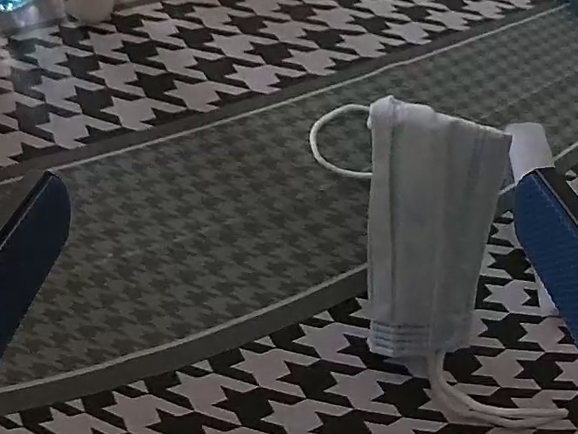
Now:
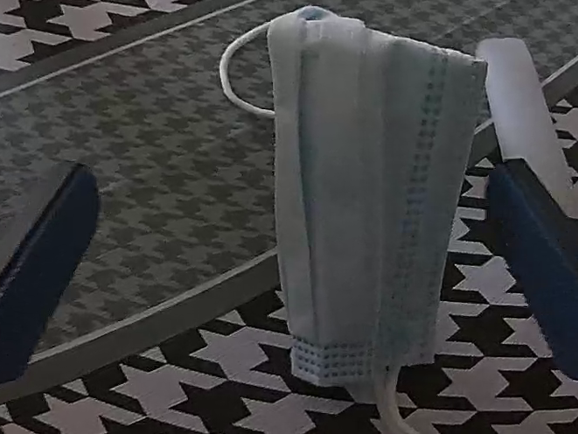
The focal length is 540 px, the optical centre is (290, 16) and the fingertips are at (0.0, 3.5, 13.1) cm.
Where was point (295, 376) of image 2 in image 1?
[373, 352]
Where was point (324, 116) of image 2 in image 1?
[407, 168]
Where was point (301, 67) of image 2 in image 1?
[391, 137]
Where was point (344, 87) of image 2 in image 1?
[420, 150]
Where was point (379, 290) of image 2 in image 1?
[437, 291]
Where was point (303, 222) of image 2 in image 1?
[389, 239]
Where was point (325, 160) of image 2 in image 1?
[405, 198]
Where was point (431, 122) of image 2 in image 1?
[474, 179]
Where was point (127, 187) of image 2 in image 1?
[241, 223]
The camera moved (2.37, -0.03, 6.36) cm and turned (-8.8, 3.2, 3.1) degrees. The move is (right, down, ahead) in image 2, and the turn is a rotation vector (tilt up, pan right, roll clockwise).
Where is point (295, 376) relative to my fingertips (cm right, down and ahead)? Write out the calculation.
In image 1: (373, 352)
Lens distortion: significant, but it mostly cancels in the depth
Corrected for the turn = (373, 352) rotated by (8.8, -3.2, -3.1) degrees = (352, 241)
Parallax in y = 241 - 376 = -135 px
Pixels from centre = 241 - 16 = 225 px
Depth = (focal length × move down - pixels from centre × move ahead) / parallax = (540 × (-0.03) - 225 × 6.36) / (-135) = (-16.2 - 1431) / (-135) = -1447.2 / (-135) = 10.7 cm
Right of the camera ≈ 0.1 cm
Down from the camera ≈ 8.5 cm
From the fingertips = (right, down, depth) - fingertips = (0.1, 8.5, 10.7) - (0.0, 3.5, 13.1) = (0.1, 5.0, -2.4) cm
Would the fingertips close on that exact spot? no
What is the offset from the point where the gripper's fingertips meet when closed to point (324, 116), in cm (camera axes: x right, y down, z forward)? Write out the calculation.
In image 1: (407, 168)
Lens distortion: too large to triangulate
Depth ≈ 11.6 cm
Right of the camera = (x - centre x) × depth / focal length = (324 - 290) × 11.6 / 540 = 0.7 cm
Down from the camera = (y - centre y) × depth / focal length = (116 - 16) × 11.6 / 540 = 2.1 cm
From the fingertips = (right, down, depth) - fingertips = (0.7, 2.1, 11.6) - (0.0, 3.5, 13.1) = (0.7, -1.4, -1.5) cm
Would the fingertips close on that exact spot? maybe
